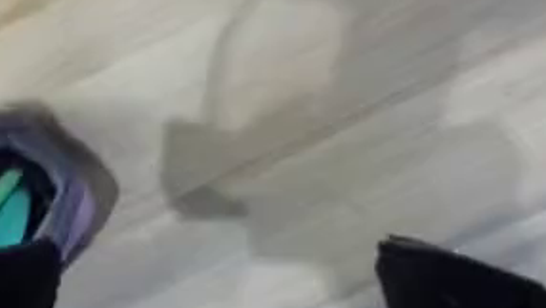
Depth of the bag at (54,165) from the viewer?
Approx. 14.1in.
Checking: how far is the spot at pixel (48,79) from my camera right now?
Approx. 15.8in.
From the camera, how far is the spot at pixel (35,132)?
Approx. 15.1in.
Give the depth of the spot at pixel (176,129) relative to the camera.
Approx. 15.8in.
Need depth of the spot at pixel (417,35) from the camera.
Approx. 15.5in.
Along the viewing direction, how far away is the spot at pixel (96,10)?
Approx. 15.6in.
